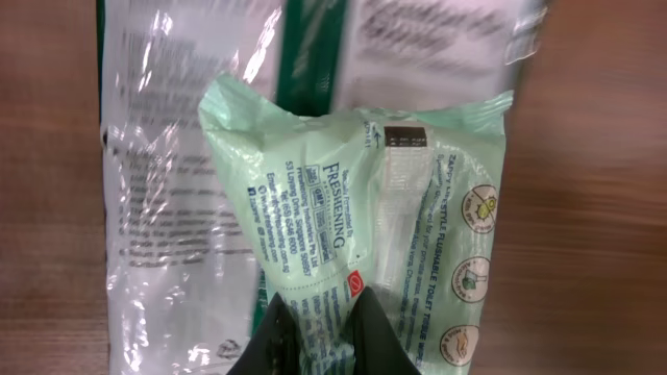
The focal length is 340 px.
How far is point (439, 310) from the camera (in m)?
0.099
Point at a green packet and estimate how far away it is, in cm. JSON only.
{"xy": [339, 177], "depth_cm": 8.4}
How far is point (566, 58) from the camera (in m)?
0.131
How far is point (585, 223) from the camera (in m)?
0.150
